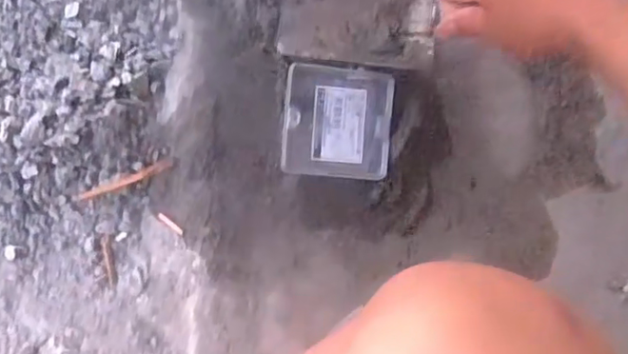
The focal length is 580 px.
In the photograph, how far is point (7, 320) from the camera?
0.554 meters

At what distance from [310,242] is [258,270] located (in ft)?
0.191

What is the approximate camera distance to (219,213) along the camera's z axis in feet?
1.847

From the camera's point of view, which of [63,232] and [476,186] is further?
[476,186]

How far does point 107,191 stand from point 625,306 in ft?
1.867

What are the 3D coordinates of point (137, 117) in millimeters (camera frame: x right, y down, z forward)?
(-167, -56, 554)

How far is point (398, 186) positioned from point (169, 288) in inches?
9.61

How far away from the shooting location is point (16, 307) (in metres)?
0.554

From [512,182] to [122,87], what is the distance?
0.403 metres

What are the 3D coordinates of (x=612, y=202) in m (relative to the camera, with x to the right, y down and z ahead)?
(0.322, 0.027, 0.631)

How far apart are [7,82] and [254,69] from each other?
0.732 ft

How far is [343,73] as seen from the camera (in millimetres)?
553

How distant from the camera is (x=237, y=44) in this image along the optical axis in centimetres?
55.6

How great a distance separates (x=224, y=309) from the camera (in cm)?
56.6

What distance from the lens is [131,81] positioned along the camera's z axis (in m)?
0.542

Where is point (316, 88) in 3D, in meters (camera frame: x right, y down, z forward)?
(0.002, -0.083, 0.543)

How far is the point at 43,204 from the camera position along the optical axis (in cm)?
53.9

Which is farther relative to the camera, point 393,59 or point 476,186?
point 476,186

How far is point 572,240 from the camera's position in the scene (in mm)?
627

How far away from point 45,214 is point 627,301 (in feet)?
2.031

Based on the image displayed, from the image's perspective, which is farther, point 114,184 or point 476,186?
point 476,186
